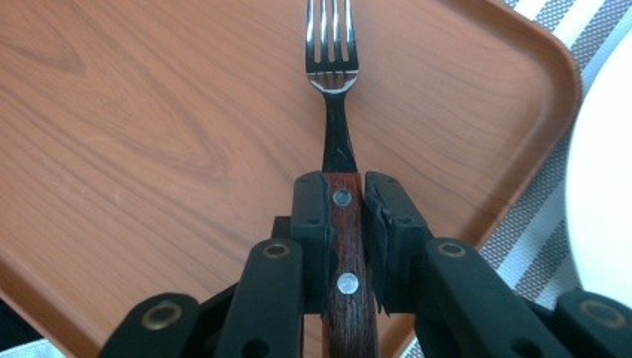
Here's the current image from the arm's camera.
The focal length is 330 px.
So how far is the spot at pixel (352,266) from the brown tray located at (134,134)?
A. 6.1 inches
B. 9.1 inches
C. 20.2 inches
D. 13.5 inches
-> A
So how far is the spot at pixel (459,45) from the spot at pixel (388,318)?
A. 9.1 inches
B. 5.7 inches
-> B
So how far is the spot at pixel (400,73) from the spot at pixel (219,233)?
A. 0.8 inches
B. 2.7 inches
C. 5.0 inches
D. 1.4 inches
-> C
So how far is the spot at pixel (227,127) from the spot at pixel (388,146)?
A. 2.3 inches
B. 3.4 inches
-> B
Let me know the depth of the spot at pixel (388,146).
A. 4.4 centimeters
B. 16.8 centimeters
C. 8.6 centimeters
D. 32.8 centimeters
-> B
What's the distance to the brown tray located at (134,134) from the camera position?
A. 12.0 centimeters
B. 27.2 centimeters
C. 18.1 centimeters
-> C
